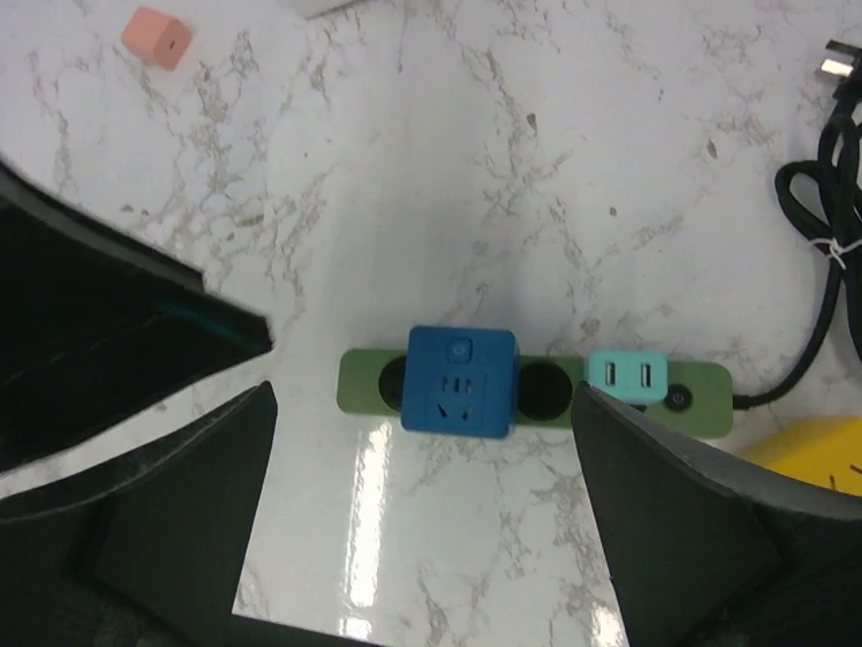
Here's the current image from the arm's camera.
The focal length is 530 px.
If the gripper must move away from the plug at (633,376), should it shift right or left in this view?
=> left
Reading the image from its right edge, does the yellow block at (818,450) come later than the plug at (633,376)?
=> no
